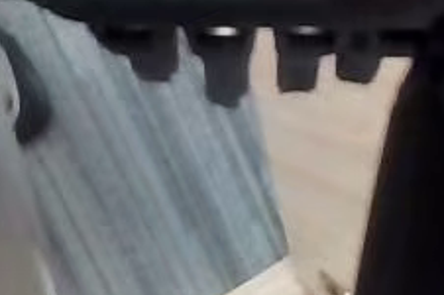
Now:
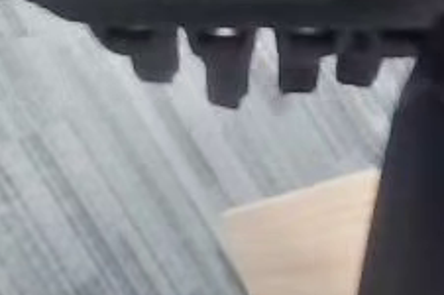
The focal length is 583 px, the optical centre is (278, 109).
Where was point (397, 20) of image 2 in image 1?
on the gripper
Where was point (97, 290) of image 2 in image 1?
out of view
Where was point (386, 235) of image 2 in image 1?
on the gripper
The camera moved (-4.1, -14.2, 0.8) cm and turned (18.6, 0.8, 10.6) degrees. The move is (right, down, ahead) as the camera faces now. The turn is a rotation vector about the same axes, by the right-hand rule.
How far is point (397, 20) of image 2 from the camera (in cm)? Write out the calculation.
Match in image 1: it moves with the camera, so can't triangulate
Estimated depth ≈ 6.7 cm
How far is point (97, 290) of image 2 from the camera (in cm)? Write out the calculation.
Match in image 1: out of view, so can't triangulate
Estimated depth ≈ 54.1 cm
